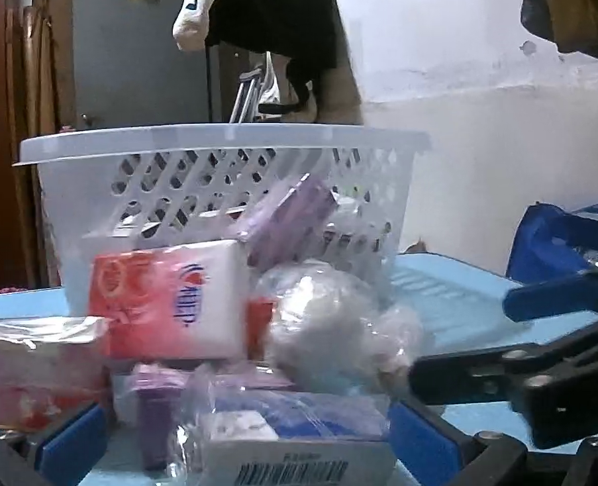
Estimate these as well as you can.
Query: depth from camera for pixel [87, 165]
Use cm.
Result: 24.0 cm.
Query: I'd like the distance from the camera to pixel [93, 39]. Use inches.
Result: 93.8 in.
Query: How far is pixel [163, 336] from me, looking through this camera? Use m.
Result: 0.202 m.
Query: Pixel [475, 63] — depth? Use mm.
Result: 940 mm.
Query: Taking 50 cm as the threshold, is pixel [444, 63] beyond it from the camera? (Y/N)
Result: Y.
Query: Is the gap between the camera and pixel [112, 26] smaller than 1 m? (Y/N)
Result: N.
